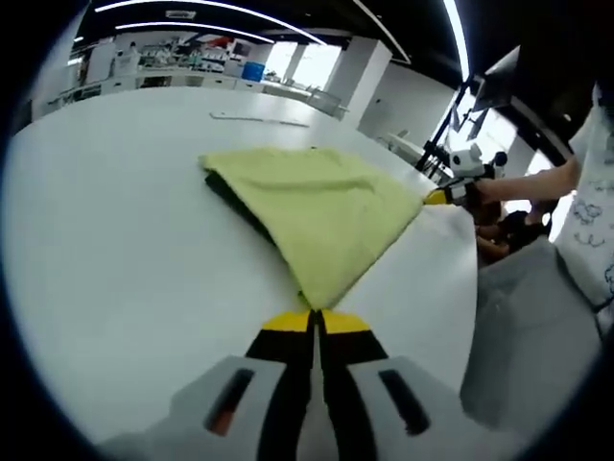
Q1. how much farther is the point at 268,59 compared to the garment at pixel 321,216
A1. 465.9 cm

Q2. What's the z-distance of the point at 338,195 from the camera?
A2. 25.2 cm

Q3. Less than 200 cm from the camera: is that where the point at 419,84 is? Answer yes or no.
A3. no

Q4. Which is at less depth: the point at 308,201 or the point at 312,241?
A4. the point at 312,241

Q5. How far is the garment at pixel 321,216 to the point at 338,195?
A5. 6.2 cm

Q6. Can you estimate how far the point at 171,265 is from the point at 185,123?
A6. 32.9 cm

Q7. how far away is the point at 171,265 from the camera in this shot
A7. 11.1 cm

Q8. What depth would a depth sensor at the camera report for the point at 185,123?
A8. 29.7 cm

